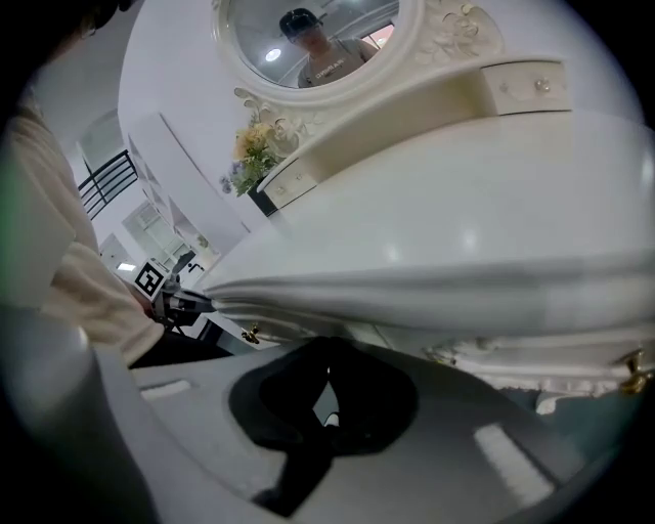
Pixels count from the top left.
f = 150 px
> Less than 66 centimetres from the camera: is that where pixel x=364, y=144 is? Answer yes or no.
Yes
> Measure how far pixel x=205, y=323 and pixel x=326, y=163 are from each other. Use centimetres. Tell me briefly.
About 235.7 centimetres.
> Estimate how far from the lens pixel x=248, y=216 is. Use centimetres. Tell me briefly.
I'd estimate 88.5 centimetres.
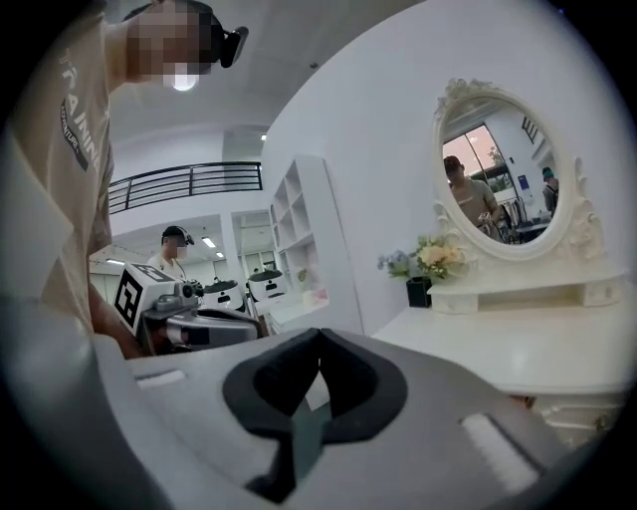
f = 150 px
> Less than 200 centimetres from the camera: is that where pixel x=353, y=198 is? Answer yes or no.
Yes
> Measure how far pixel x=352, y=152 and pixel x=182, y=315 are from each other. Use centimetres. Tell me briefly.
About 116.6 centimetres.
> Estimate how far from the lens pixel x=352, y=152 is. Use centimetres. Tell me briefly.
I'd estimate 91.5 centimetres.
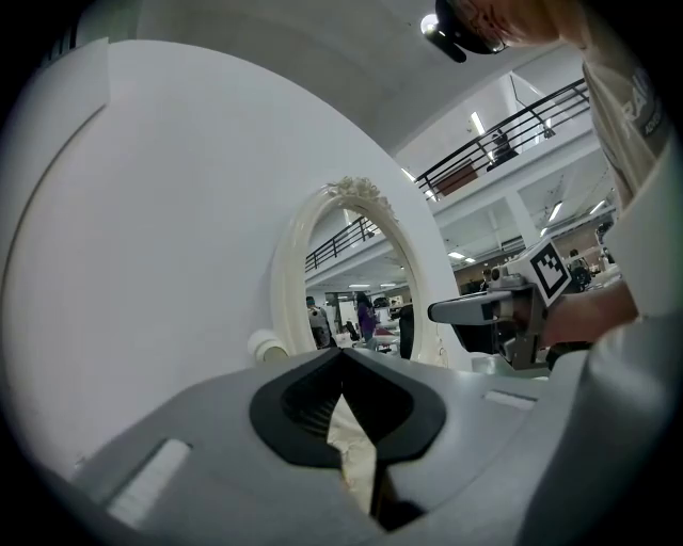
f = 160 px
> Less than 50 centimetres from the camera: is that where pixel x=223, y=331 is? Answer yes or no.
Yes
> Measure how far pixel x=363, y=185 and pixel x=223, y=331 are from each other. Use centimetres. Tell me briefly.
About 53.7 centimetres.
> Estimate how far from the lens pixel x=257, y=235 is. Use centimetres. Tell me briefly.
I'd estimate 30.6 centimetres.
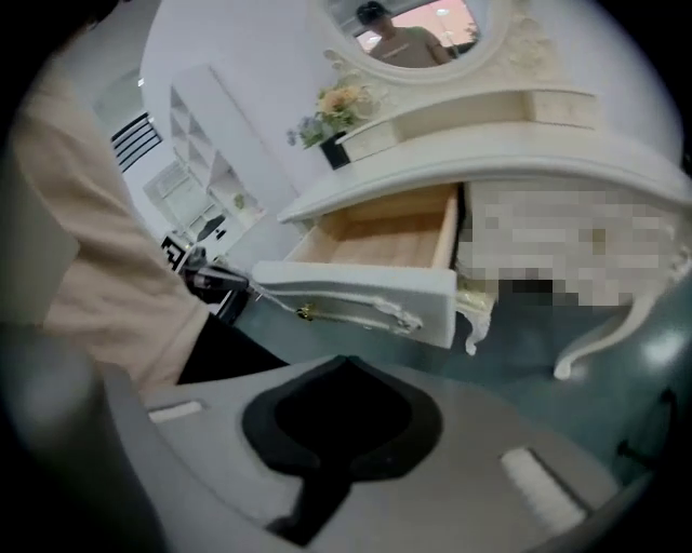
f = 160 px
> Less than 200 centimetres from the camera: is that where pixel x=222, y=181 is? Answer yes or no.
Yes
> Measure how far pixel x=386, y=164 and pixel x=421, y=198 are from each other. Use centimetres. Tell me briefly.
About 10.2 centimetres.
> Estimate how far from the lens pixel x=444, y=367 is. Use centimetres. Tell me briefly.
I'd estimate 60.2 centimetres.
